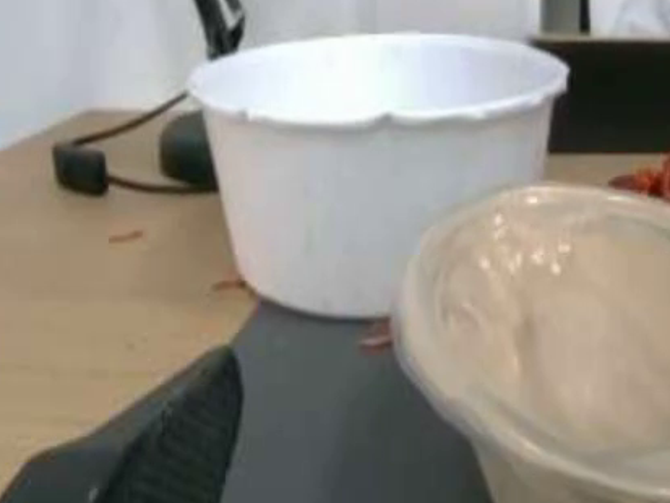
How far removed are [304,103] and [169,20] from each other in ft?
1.149

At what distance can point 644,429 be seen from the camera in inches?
9.28

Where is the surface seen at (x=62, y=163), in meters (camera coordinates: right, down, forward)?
(-0.210, -0.052, 0.682)

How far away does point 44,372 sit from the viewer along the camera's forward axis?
43.2cm

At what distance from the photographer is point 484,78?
1.792ft

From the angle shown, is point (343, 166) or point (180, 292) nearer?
point (343, 166)

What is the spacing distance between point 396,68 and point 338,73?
0.042m

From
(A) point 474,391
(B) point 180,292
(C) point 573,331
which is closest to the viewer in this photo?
(A) point 474,391

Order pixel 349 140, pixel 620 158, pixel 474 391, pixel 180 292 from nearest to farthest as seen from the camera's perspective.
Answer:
1. pixel 474 391
2. pixel 349 140
3. pixel 180 292
4. pixel 620 158

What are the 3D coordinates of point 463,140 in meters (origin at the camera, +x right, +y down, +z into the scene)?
(0.065, -0.042, 0.396)

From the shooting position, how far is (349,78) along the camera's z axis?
0.583m

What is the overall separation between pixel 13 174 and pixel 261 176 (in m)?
0.385

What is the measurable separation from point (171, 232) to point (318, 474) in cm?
29.1

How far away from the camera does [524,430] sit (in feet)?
0.658

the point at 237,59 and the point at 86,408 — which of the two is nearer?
the point at 86,408

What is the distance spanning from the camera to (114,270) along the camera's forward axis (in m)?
0.536

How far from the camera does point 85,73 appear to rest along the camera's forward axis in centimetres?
90.8

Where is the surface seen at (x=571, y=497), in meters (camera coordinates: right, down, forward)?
(0.057, 0.045, 0.185)

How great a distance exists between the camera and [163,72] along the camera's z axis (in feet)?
2.916

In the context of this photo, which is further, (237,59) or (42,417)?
(237,59)

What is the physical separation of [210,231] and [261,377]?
0.666 feet

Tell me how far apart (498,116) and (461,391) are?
0.205 m

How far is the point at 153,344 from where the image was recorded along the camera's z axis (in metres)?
0.444
